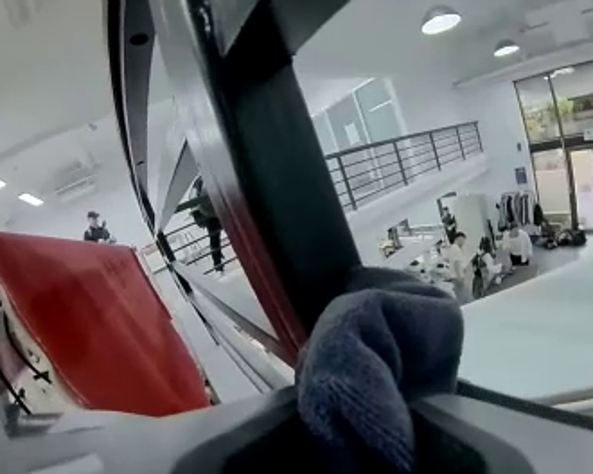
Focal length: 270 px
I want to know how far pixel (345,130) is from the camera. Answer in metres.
Roughly 5.95m
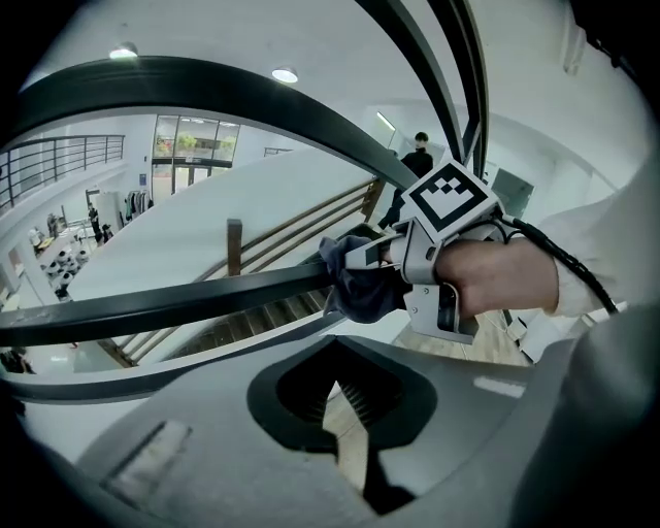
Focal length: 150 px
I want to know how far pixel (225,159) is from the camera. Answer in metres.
Roughly 5.15m
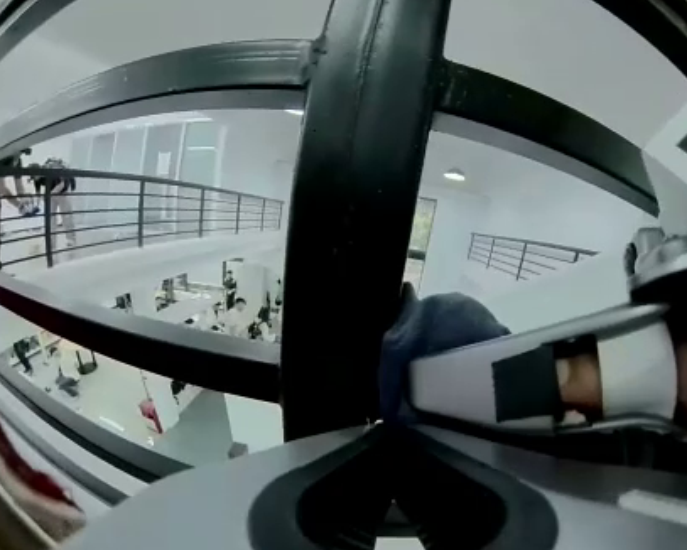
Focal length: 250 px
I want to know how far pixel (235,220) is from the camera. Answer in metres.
Roughly 5.30m
